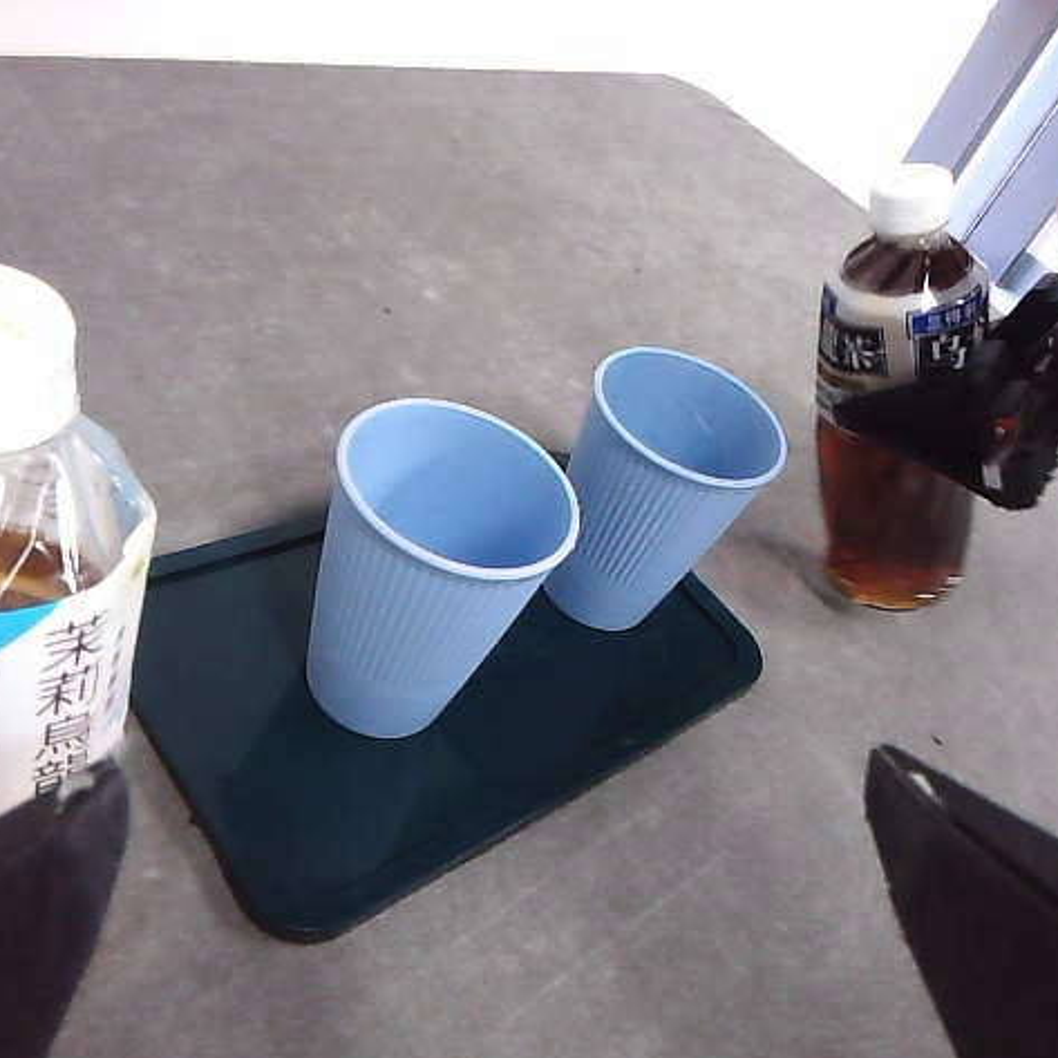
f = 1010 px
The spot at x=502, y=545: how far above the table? approx. 7.5 centimeters
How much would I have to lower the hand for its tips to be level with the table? approx. 22.1 centimeters
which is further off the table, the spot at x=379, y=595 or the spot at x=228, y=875 the spot at x=379, y=595
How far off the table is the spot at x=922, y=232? approx. 18.9 centimeters
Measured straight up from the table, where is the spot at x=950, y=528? approx. 7.3 centimeters
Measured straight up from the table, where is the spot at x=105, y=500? approx. 18.0 centimeters
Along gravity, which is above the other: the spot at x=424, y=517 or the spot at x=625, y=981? the spot at x=424, y=517
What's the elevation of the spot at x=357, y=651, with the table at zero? approx. 5.1 centimeters
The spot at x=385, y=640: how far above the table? approx. 6.5 centimeters
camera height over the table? approx. 32.2 centimeters
